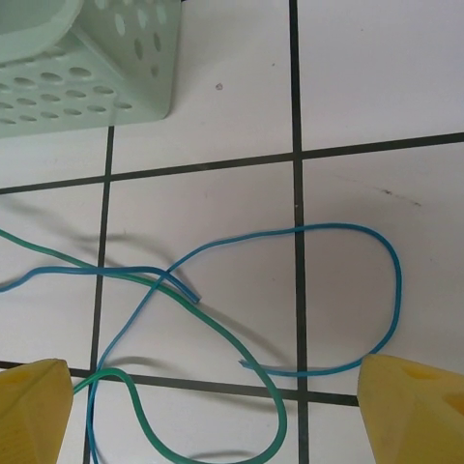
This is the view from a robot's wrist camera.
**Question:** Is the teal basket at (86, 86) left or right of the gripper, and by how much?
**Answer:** 2.1 in left.

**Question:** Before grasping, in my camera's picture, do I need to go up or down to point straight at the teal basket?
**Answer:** Up.

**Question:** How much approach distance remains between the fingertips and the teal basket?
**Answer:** 4.1 in.

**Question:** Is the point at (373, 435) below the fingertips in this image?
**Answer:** Yes.

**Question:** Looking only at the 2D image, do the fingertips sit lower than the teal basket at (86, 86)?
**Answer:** Yes.

